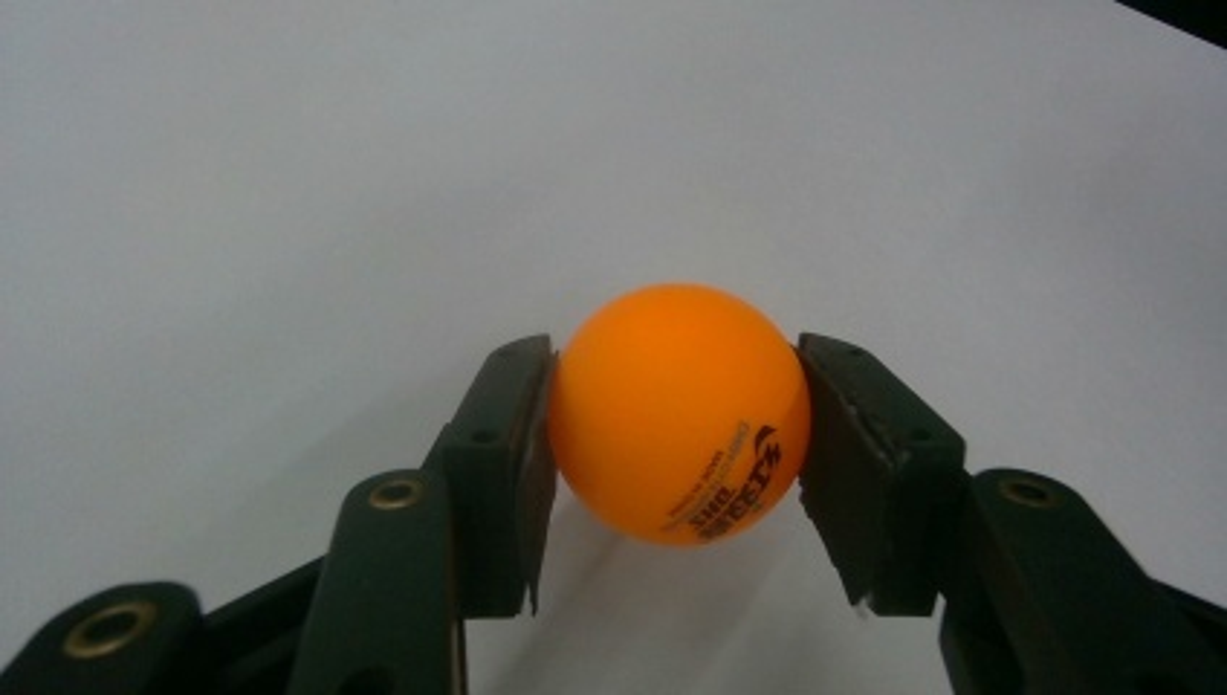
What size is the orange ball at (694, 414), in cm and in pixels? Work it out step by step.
Actual span ≈ 3.3 cm
Endpoints: (548, 414), (808, 414)
Span in pixels = 808 - 548 = 260 px
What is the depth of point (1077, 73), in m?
0.258
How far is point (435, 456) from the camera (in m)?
0.072
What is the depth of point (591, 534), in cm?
12.9
